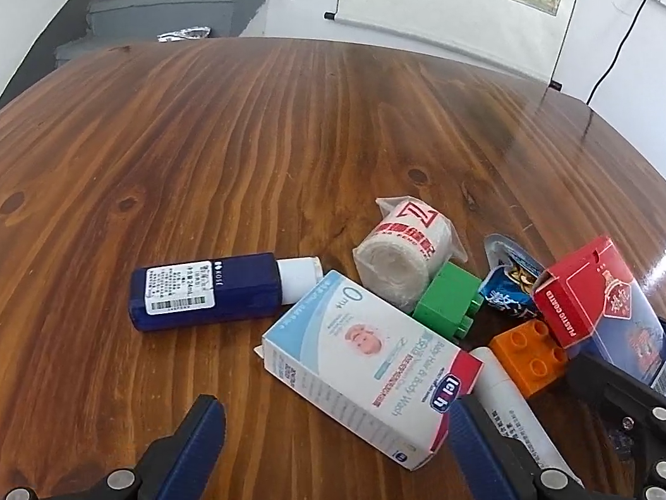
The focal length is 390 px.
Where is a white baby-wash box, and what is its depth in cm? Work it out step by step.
Location: (372, 364)
Opposite edges: (333, 419), (404, 314)
Size in pixels = sqrt((404 - 333)^2 + (419 - 314)^2) = 127 px
Real size: about 4.8 cm
Depth = focal length * real size / size in pixels = 390 * 4.8 / 127 = 14.7 cm
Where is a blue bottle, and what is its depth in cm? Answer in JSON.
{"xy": [205, 292], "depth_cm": 15.4}
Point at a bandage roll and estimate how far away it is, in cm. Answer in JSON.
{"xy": [404, 254], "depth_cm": 16.3}
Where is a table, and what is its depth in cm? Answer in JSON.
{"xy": [277, 130], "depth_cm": 29.3}
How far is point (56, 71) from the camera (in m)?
0.415
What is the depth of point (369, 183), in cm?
25.5
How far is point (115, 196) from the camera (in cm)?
22.1
